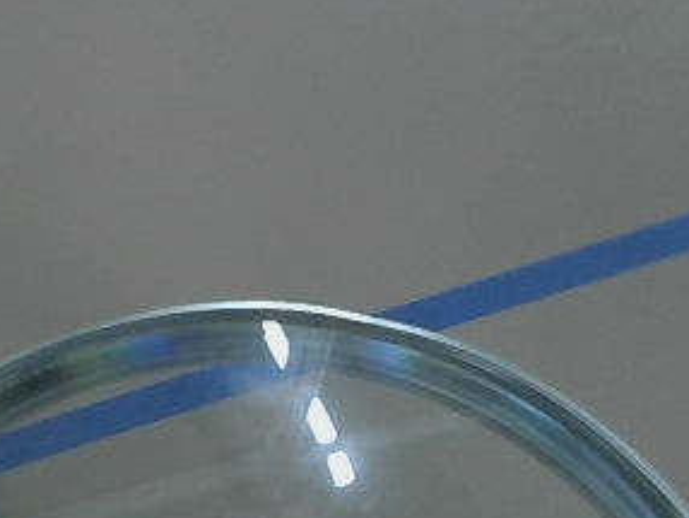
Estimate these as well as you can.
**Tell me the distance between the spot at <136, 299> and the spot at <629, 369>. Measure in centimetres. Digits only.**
13.5

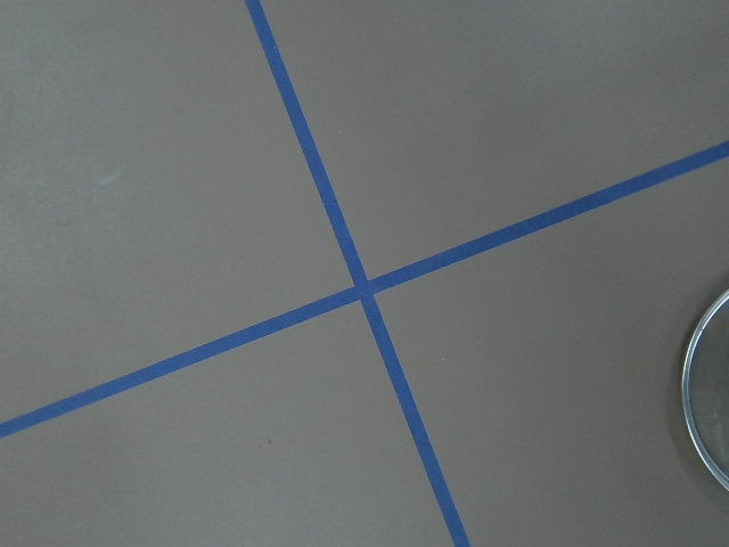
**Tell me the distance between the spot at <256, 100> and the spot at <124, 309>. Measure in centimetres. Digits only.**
18.0

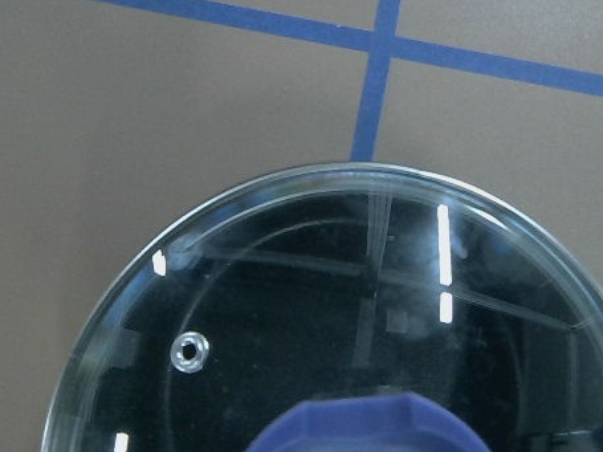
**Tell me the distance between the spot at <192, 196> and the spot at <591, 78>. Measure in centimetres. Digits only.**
18.8

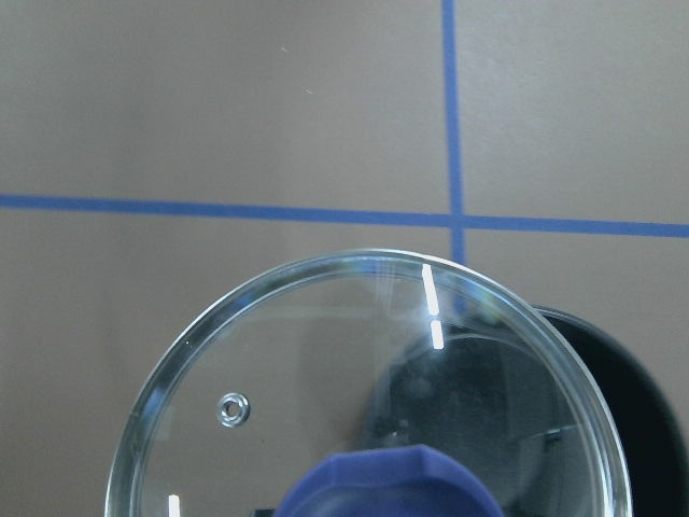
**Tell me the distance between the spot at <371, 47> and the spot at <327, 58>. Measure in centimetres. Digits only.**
3.6

